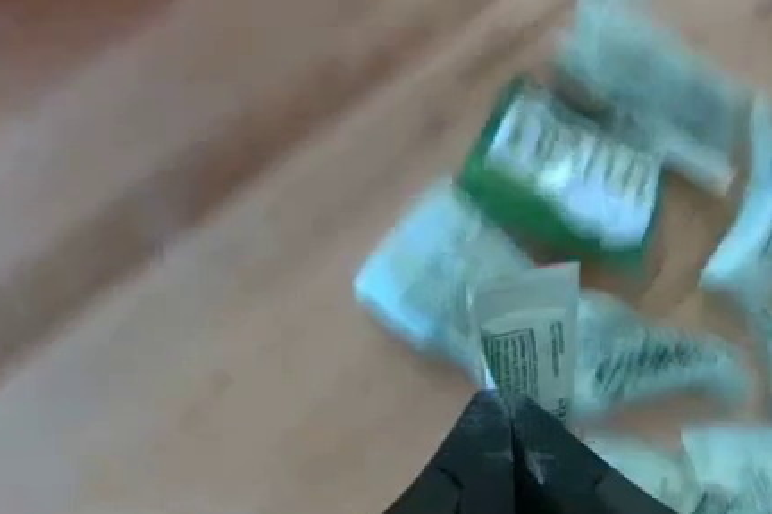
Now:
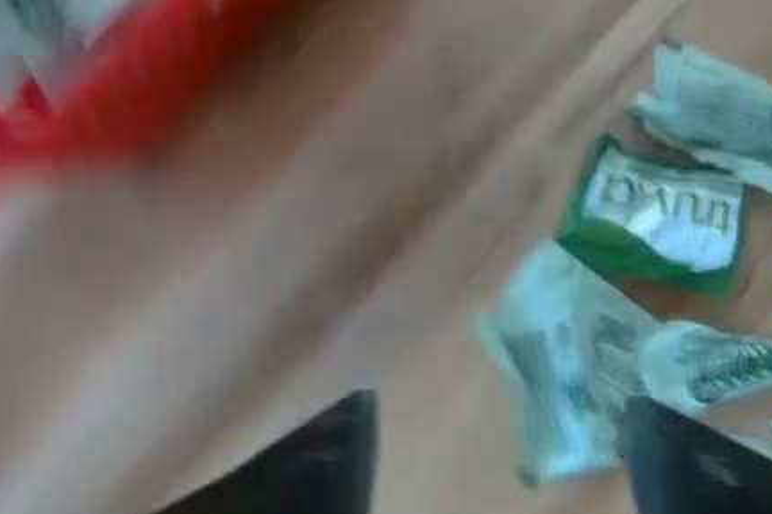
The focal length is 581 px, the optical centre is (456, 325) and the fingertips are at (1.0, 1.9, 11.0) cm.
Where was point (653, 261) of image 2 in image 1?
[561, 221]
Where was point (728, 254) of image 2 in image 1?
[641, 228]
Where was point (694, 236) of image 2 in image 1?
[606, 203]
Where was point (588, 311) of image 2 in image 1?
[486, 272]
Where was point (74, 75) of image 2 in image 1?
out of view
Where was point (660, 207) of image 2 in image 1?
[572, 164]
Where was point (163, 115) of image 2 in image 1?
out of view
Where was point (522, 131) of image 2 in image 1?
[428, 54]
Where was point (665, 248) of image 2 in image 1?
[576, 210]
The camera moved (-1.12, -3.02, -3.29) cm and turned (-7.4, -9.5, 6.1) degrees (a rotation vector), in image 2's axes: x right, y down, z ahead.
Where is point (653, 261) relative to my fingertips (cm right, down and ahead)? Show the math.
Match in image 1: (561, 221)
Lens distortion: small
Without the rotation = (561, 221) rotated by (7.4, 9.5, -6.1) degrees = (653, 118)
Disparity in y = 118 - 261 = -143 px
Pixels from centre = 118 - 325 = -207 px
Depth = (focal length · move down - pixels from centre · move ahead) / disparity = (581 · (-3.02) - (-207) · (-3.29)) / (-143) = (-1754.62 - 681.03) / (-143) = -2435.65 / (-143) = 17.0 cm
Right of the camera = (x - centre x) · depth / focal length = (653 - 456) · 17.0 / 581 = 5.8 cm
Down from the camera = (y - centre y) · depth / focal length = (261 - 325) · 17.0 / 581 = -1.9 cm
From the fingertips = (right, down, depth) - fingertips = (5.8, -1.9, 17.0) - (1.0, 1.9, 11.0) = (4.8, -3.8, 6.0) cm
Would the fingertips close on that exact spot? no
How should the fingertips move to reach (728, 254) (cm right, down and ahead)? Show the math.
Match in image 1: (641, 228)
Lens distortion: small
Without the rotation = (641, 228) rotated by (7.4, 9.5, -6.1) degrees = (746, 112)
Disparity in y = 112 - 254 = -142 px
Pixels from centre = 112 - 325 = -213 px
Depth = (focal length · move down - pixels from centre · move ahead) / disparity = (581 · (-3.02) - (-213) · (-3.29)) / (-142) = (-1754.62 - 700.77) / (-142) = -2455.39 / (-142) = 17.3 cm
Right of the camera = (x - centre x) · depth / focal length = (728 - 456) · 17.3 / 581 = 8.1 cm
Down from the camera = (y - centre y) · depth / focal length = (254 - 325) · 17.3 / 581 = -2.1 cm
From the fingertips = (right, down, depth) - fingertips = (8.1, -2.1, 17.3) - (1.0, 1.9, 11.0) = (7.1, -4.0, 6.3) cm
Would the fingertips close on that exact spot? no
